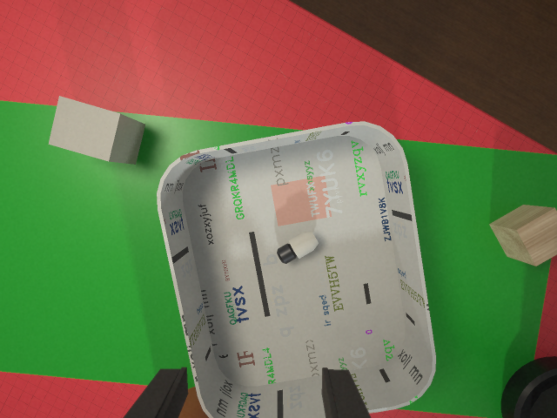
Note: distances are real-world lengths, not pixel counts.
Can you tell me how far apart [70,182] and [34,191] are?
34mm

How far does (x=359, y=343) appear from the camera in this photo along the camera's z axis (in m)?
0.30

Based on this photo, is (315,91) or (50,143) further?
(315,91)

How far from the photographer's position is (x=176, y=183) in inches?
10.33

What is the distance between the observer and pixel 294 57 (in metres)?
0.28

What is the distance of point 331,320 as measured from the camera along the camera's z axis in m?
0.30

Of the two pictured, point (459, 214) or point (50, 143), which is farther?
point (459, 214)

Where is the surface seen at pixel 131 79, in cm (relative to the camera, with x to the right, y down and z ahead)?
(-12.5, -11.0, 28.2)

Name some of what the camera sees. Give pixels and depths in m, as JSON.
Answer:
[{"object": "bin", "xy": [308, 300], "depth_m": 0.294}, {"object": "plug", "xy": [298, 246], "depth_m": 0.272}, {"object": "block", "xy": [96, 131], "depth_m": 0.241}]

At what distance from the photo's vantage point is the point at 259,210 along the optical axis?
0.944ft

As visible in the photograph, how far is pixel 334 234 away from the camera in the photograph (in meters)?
0.29

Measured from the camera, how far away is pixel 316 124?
0.933 feet

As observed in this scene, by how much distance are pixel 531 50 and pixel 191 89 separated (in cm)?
127.9

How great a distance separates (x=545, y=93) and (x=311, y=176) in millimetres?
1232

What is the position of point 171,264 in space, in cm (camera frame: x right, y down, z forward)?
(-7.7, 4.0, 23.8)

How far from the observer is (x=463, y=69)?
1.09 m

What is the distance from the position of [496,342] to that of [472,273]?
0.225 feet

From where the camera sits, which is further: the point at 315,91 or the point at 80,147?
the point at 315,91
